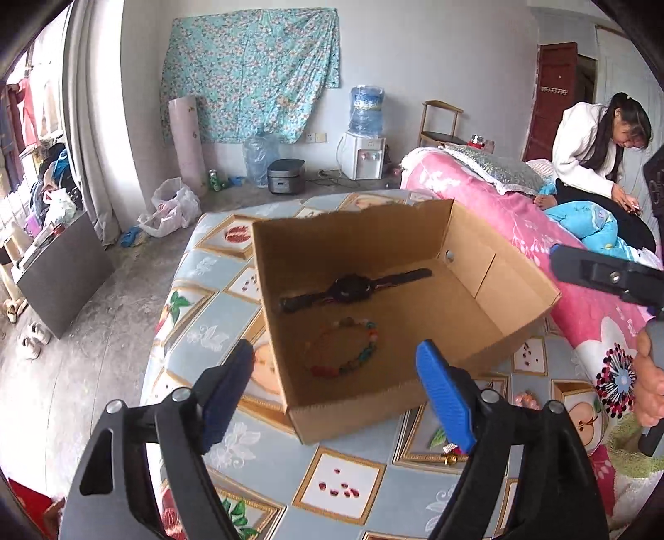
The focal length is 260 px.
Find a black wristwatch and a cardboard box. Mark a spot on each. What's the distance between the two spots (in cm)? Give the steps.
Black wristwatch: pixel (353, 288), depth ≈ 33.2 cm
Cardboard box: pixel (490, 332), depth ≈ 29.5 cm
Difference across the image ≈ 19.8 cm
Depth difference = 33.2 − 29.5 = 3.7 cm
Total distance = √(difference across the image² + depth difference²) = √(19.8² + 3.7²) = 20.1 cm
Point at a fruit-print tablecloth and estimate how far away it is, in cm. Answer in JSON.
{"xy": [207, 290], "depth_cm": 34.2}
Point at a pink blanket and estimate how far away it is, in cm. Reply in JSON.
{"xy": [539, 232], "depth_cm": 45.4}
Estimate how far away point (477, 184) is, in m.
0.605
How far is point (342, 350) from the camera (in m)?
0.277
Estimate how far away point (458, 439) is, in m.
0.062
